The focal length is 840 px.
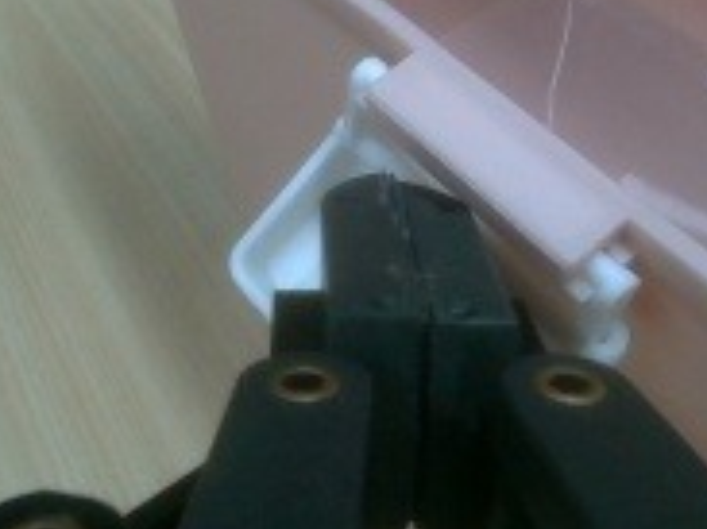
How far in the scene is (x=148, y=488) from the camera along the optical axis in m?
0.202

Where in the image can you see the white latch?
(307,241)

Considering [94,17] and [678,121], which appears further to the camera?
[94,17]

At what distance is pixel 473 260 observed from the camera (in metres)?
0.084

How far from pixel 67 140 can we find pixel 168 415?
9.5 centimetres

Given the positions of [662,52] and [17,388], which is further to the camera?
[662,52]

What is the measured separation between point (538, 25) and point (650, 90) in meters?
0.041

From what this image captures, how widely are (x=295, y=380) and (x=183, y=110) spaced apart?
199mm

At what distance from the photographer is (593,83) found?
0.832 ft

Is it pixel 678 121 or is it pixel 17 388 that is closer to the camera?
pixel 17 388

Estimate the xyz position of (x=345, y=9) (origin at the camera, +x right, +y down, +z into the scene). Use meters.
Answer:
(-0.001, -0.030, 0.096)

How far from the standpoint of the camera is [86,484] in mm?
203

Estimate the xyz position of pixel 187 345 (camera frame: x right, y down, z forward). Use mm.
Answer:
(-43, 21, 220)

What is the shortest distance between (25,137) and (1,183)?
1.7 centimetres

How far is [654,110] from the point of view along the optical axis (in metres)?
0.248

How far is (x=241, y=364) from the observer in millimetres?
216

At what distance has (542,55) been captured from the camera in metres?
0.259

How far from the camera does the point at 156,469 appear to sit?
204 millimetres
